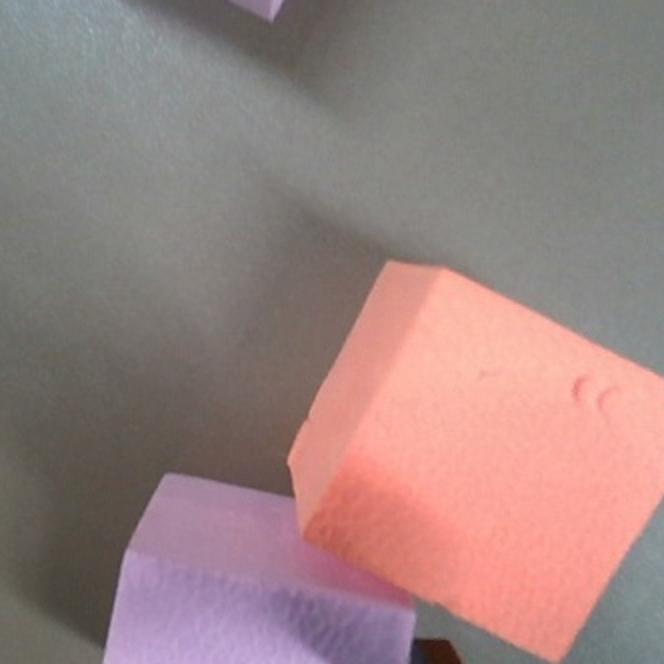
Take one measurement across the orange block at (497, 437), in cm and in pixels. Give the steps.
Real size ≈ 5.8 cm
Edges: (417, 594), (556, 324)
Size in the image = √((556 - 417)² + (594 - 324)²) = 304 px
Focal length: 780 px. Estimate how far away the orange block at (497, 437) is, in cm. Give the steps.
Depth = focal length · real size / size in the image = 780 · 5.8 / 304 = 14.9 cm
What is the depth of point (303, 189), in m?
0.20
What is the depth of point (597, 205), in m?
0.20
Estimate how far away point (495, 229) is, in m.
0.20
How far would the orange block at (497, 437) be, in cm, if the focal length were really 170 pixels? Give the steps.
Depth = focal length · real size / size in the image = 170 · 5.8 / 304 = 3.2 cm
